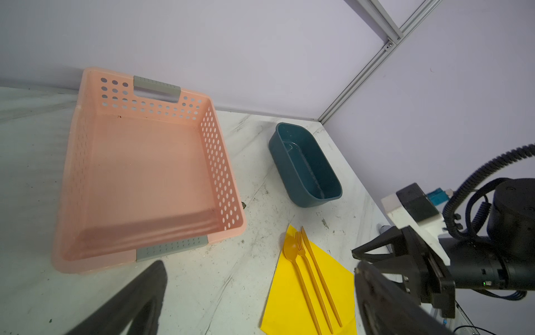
Input: how much do we translate the arm in the plane at right angles to the fingers to target the napkin located at (289, 301)
I need it in cm.
Output: right: 5.1 centimetres, down: 27.5 centimetres
Input: Would the napkin located at (289, 301) remain out ahead of the end effector after it moves 8 centimetres forward?
Output: yes
